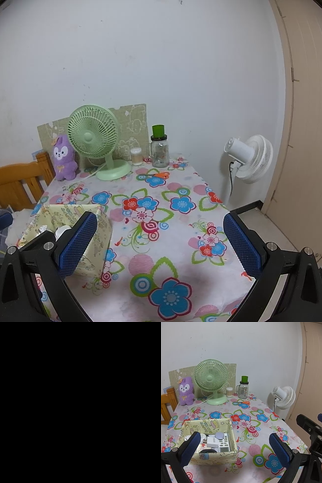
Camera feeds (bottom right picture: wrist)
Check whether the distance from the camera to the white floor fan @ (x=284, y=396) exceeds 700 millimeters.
Yes

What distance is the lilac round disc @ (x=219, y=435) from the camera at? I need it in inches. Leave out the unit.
12.1

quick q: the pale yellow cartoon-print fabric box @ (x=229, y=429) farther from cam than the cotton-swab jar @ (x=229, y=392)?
No

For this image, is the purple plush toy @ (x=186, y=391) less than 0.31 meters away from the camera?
No

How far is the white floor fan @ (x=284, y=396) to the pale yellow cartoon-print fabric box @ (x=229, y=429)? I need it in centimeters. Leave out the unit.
76.9

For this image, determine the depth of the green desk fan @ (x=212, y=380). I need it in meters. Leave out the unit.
0.452

